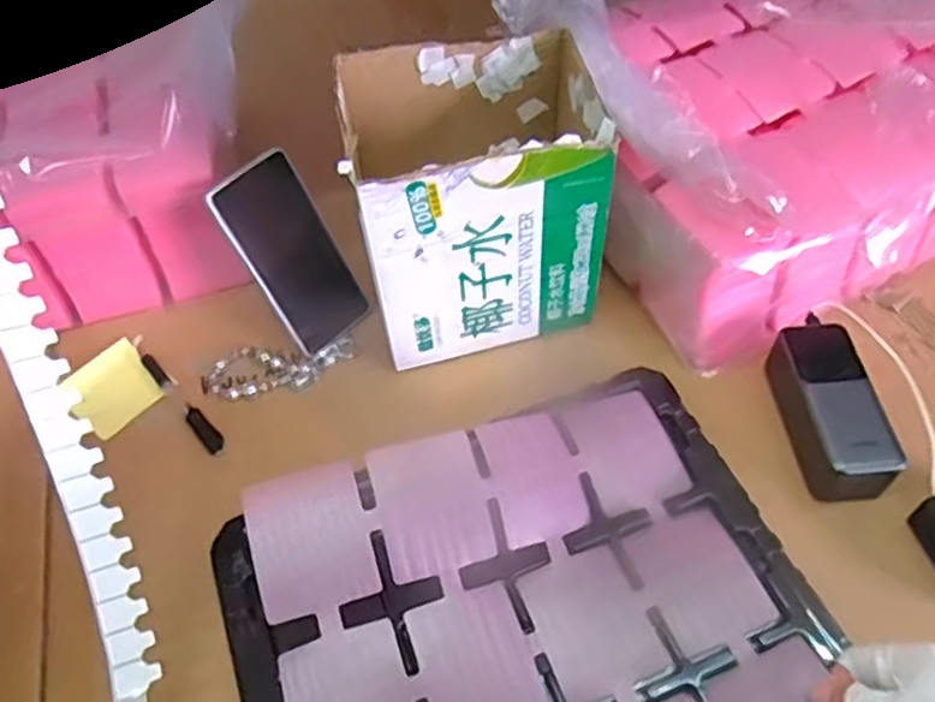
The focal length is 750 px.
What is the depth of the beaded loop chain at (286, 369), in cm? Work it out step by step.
Opposite edges: (200, 381), (353, 352)
Actual span ≈ 13.3 cm
Apparent span = √((353 - 200)² + (381 - 352)²) = 156 px
Distance from the camera = focal length · actual span / apparent span = 750 · 13.3 / 156 = 63.9 cm
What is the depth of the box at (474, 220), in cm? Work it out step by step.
Opposite edges: (474, 42), (474, 354)
Actual span ≈ 25.0 cm
Apparent span = 354 - 42 = 312 px
Distance from the camera = focal length · actual span / apparent span = 750 · 25.0 / 312 = 60.1 cm
